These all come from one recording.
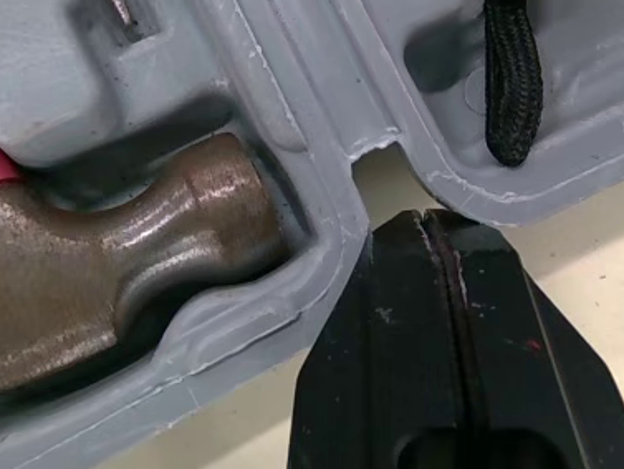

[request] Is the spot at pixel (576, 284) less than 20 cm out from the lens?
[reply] yes
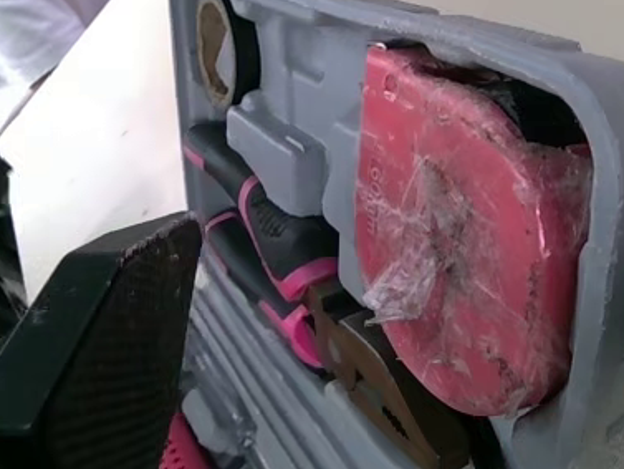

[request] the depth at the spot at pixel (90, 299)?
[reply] about 6.8 cm
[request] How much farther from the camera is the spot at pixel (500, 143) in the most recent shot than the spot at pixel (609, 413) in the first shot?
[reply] 2.2 cm
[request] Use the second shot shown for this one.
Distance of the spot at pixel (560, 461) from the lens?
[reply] about 9.2 cm
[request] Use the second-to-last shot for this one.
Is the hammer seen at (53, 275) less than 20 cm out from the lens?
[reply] yes
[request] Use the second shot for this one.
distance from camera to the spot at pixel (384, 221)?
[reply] about 11.6 cm
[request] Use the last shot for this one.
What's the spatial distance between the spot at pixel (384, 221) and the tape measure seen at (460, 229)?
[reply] about 2.4 cm
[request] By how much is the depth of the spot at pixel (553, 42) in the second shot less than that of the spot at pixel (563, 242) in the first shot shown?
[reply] 2.6 cm
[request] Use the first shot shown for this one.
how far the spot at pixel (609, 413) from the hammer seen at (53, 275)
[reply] about 6.9 cm
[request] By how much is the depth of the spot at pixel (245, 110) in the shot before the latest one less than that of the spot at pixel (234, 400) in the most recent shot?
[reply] 13.4 cm
